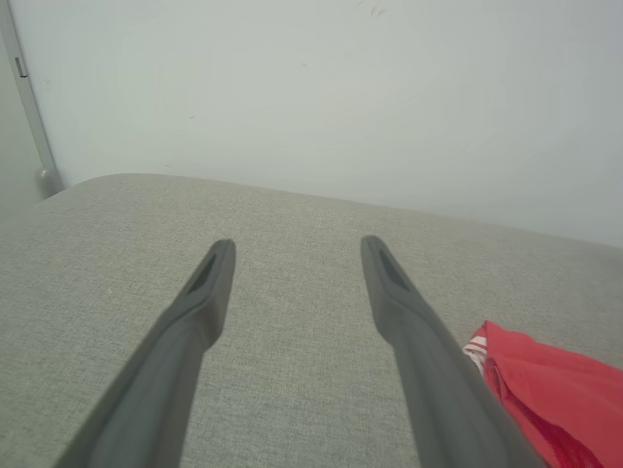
closer: the point at column 582, row 103 or the point at column 191, row 324: the point at column 191, row 324
the point at column 322, row 411 to the point at column 117, row 70 dist: 0.693 metres
excess range of the point at column 437, row 34 relative to the point at column 322, row 411: 0.299 metres
distant one of the point at column 4, row 197, the point at column 426, row 56: the point at column 4, row 197
the point at column 117, row 70 distance from lens: 0.595 metres
line length the point at column 191, row 324 to the point at column 426, row 56: 0.591 metres
